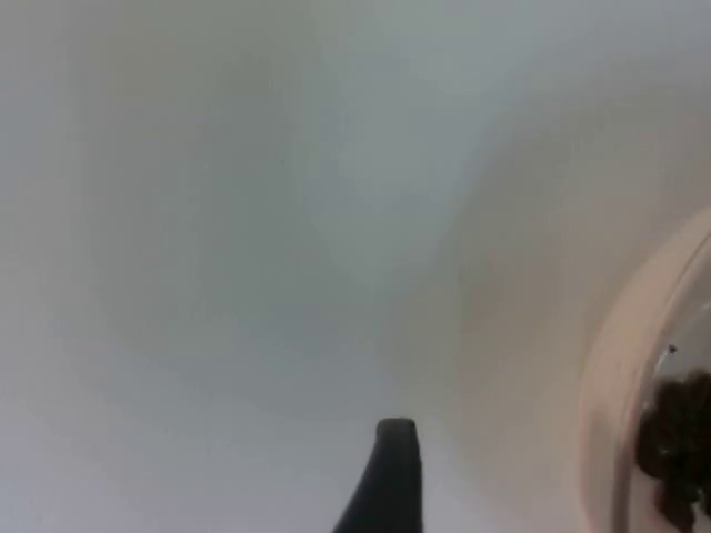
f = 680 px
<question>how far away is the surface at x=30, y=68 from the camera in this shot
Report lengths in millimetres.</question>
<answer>Depth: 169 millimetres.</answer>
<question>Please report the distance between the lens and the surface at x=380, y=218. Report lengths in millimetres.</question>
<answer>179 millimetres from the camera.</answer>
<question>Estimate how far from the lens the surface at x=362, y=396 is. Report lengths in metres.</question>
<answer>Approximately 0.180 metres.</answer>
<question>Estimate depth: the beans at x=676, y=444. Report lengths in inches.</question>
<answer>Looks like 7.3 inches.</answer>
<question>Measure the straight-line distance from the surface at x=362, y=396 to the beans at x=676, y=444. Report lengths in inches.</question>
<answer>Approximately 3.4 inches.</answer>
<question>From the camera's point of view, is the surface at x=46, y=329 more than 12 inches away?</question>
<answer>no</answer>
